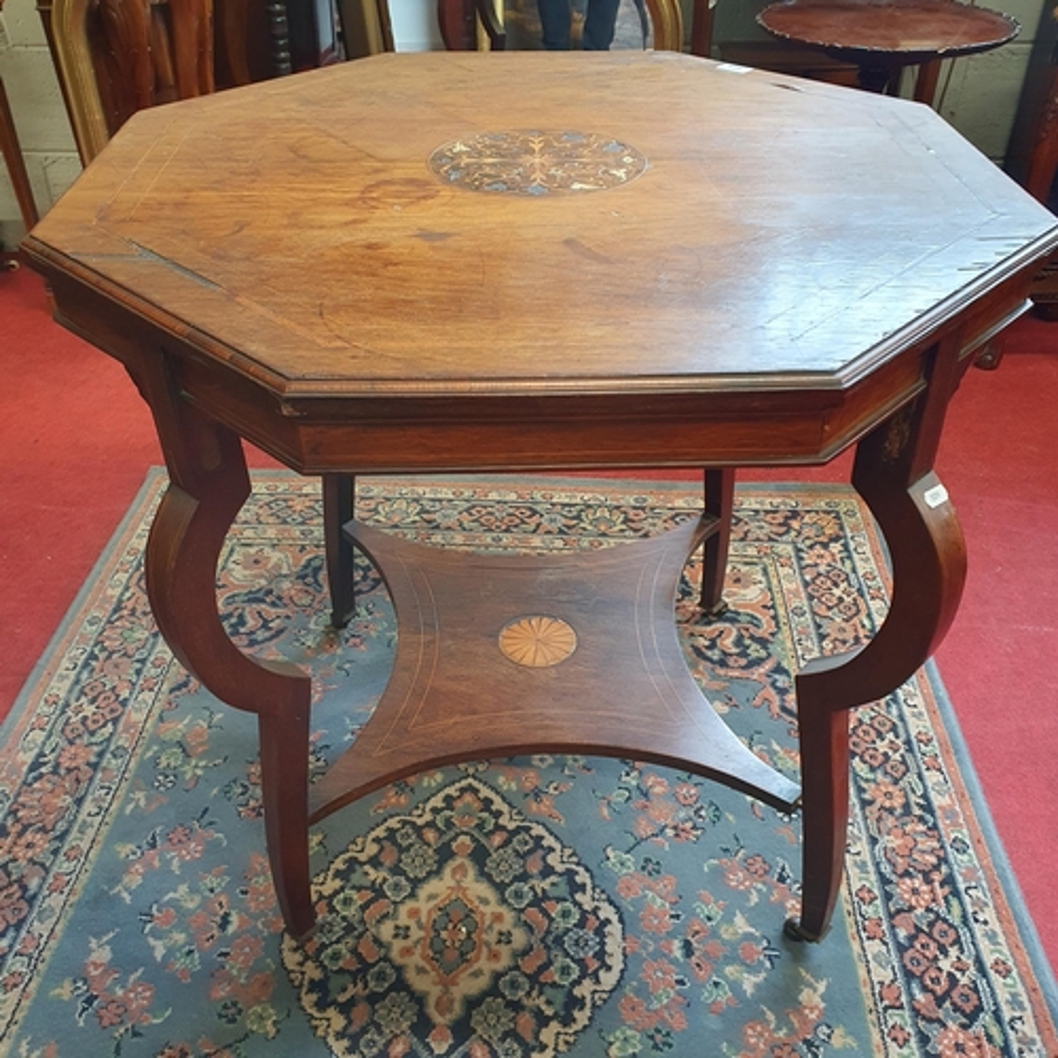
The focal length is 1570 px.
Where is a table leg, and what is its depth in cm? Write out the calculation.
Location: (898, 633)
Opposite edges: (800, 938), (953, 345)
Size in pixels = sqrt((953 - 800)**2 + (938 - 345)**2) = 612 px
Actual size ~ 64.0 cm
Depth = focal length * actual size / size in pixels = 1570 * 64.0 / 612 = 164.2 cm
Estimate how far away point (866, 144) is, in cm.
185.5
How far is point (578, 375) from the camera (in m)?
1.398
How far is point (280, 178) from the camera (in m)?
1.768
